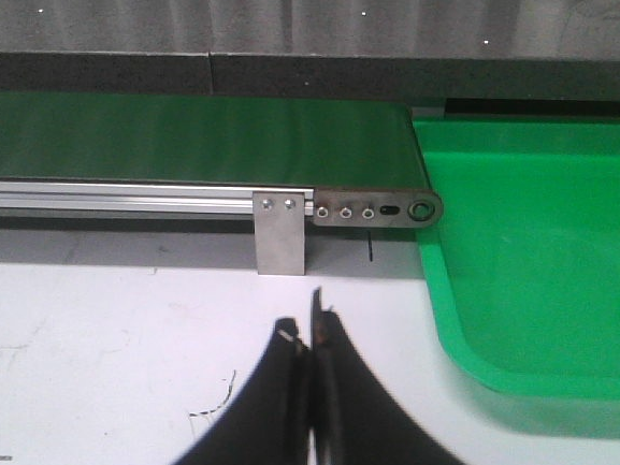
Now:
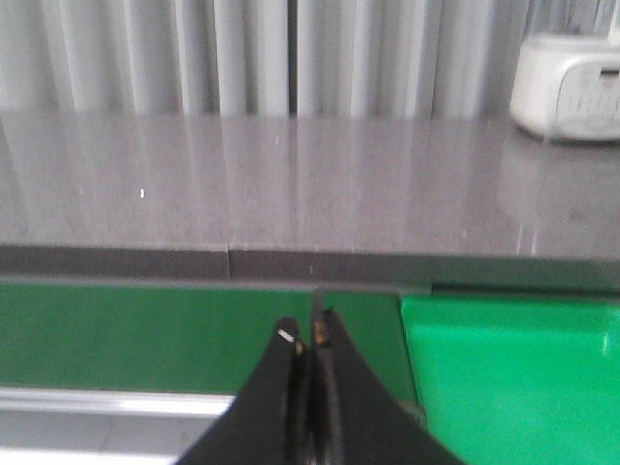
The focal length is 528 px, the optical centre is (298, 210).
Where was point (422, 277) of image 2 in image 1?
[436, 89]
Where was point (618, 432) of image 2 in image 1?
out of view
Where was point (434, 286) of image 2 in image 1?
[449, 101]
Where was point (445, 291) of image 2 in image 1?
[459, 109]
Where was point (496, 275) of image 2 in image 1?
[521, 85]
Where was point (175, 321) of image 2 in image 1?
[148, 124]
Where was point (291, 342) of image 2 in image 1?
on the gripper
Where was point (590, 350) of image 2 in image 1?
[619, 170]
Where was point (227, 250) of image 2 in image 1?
[208, 55]
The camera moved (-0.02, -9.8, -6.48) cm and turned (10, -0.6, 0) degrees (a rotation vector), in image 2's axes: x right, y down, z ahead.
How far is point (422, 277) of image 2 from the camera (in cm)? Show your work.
Match in image 1: (436, 89)
Lens distortion: small
With the camera's turn undone = (436, 89) rotated by (-10, 0.6, 0) degrees = (439, 183)
Shift in y = 183 − 277 = -94 px
Pixels from centre = 183 − 210 = -27 px
Depth = (focal length × move down − pixels from centre × move ahead) / shift = (528 × (-9.8) − (-27) × (-6.48)) / (-94) = (-5174.4 − 174.96) / (-94) = -5349.36 / (-94) = 56.9 cm
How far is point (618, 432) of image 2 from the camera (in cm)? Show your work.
Match in image 1: out of view, so can't triangulate
Depth by eye ≈ 46.0 cm
